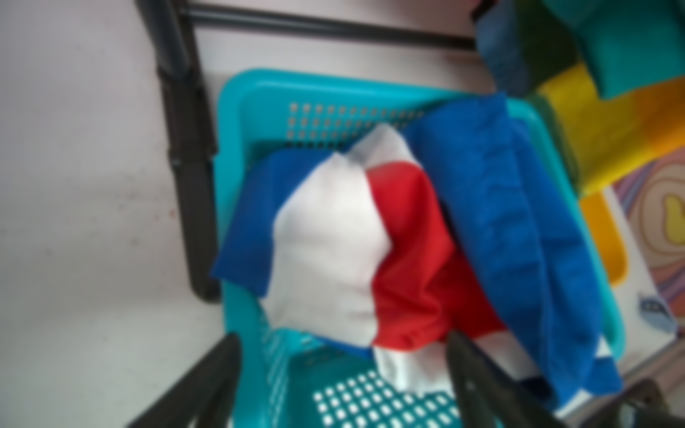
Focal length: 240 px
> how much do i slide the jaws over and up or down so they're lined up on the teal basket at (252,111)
Move 2.7 inches to the left and 2.7 inches up.
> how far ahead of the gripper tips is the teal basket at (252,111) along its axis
5.1 inches in the pointing direction.
